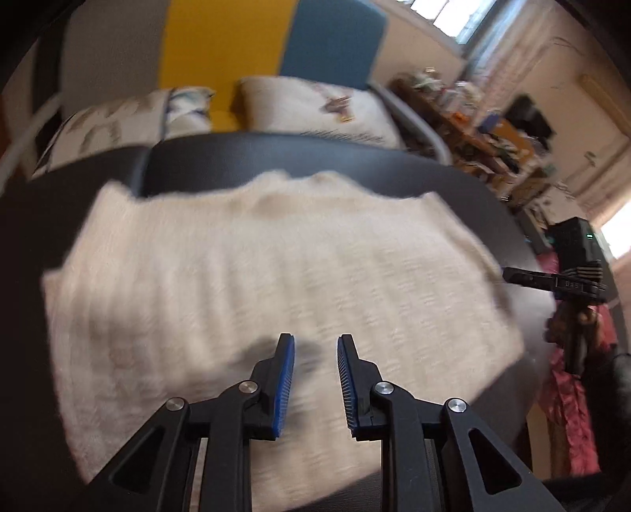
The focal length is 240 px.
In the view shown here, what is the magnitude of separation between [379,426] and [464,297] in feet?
0.704

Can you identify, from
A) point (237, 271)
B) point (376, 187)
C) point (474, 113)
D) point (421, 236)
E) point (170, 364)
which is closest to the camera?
point (170, 364)

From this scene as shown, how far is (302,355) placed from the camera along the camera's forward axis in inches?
5.66

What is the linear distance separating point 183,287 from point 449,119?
3.997ft

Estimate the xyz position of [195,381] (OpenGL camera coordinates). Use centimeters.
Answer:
(-6.3, -5.6, -10.9)

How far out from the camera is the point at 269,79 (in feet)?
1.723

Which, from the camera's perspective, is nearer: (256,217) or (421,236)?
(256,217)

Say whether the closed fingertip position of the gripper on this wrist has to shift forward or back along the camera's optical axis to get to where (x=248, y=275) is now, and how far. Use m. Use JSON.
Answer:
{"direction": "forward", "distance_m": 0.029}

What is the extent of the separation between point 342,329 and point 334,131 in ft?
1.971

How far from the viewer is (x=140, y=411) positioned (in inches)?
3.49

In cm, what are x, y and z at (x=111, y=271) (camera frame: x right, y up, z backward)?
(-13.7, 0.3, -12.2)

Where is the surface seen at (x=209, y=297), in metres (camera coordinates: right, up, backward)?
(-0.065, -0.014, -0.141)

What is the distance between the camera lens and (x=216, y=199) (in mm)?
191

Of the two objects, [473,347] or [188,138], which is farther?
[188,138]

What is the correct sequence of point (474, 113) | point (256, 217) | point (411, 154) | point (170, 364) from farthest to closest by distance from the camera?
point (474, 113) > point (411, 154) > point (256, 217) > point (170, 364)

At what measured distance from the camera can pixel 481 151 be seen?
1000mm

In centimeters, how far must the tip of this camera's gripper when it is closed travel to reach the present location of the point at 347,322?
4.4

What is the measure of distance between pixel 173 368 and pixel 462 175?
0.680 metres

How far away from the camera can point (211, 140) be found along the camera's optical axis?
261 millimetres

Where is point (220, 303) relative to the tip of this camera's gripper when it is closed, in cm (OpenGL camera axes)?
(-5.7, 1.7, -1.1)

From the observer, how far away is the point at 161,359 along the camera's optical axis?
110mm

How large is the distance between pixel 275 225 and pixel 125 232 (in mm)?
123

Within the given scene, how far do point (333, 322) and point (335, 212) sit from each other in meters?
0.112

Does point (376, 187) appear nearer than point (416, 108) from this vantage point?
Yes

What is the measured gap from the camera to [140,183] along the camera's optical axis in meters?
0.203

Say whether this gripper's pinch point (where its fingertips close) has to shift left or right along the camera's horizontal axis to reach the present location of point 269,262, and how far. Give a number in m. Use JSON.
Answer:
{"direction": "left", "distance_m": 0.031}

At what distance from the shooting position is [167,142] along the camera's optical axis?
0.239 metres
